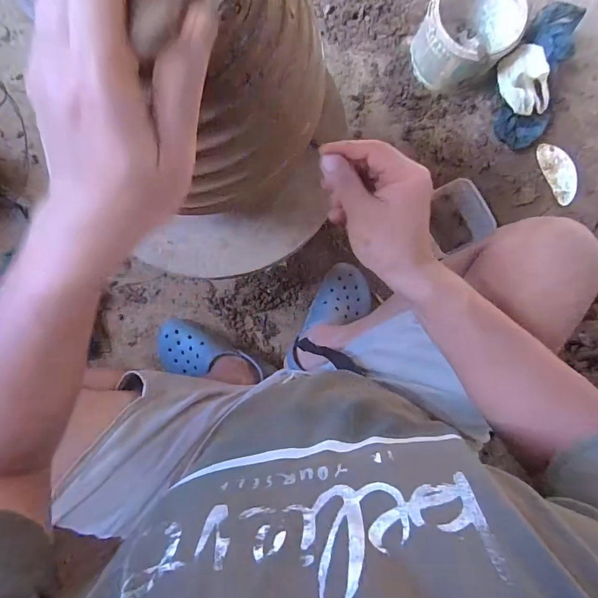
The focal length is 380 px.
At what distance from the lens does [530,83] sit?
76.1 centimetres

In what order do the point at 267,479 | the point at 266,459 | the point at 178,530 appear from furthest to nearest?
1. the point at 266,459
2. the point at 267,479
3. the point at 178,530

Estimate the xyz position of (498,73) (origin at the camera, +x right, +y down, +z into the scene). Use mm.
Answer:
(409, -467, 794)

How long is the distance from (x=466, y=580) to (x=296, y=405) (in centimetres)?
21.0

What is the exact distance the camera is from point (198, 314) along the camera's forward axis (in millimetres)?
810

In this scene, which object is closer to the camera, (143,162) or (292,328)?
(143,162)

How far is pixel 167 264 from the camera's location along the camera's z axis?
0.552 m

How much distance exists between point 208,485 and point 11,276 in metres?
0.190

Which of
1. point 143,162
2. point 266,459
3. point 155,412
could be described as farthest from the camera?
point 155,412

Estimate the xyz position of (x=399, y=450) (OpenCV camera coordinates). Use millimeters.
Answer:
(71, 109, 280)

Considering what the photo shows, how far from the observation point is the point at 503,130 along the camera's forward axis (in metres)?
0.840

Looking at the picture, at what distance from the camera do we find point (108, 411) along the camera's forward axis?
19.90 inches

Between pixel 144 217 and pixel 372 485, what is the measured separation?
212 mm

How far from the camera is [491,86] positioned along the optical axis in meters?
0.824

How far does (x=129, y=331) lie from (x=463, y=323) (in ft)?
2.261

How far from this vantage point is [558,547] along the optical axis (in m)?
0.195

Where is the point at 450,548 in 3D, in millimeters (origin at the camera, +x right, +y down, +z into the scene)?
(76, 126, 200)

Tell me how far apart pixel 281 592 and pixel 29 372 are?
8.35 inches

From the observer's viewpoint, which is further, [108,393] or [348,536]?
[108,393]

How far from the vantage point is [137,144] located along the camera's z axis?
0.568 feet

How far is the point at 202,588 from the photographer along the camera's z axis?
191 mm

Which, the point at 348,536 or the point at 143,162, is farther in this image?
the point at 348,536

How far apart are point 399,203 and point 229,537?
0.869ft
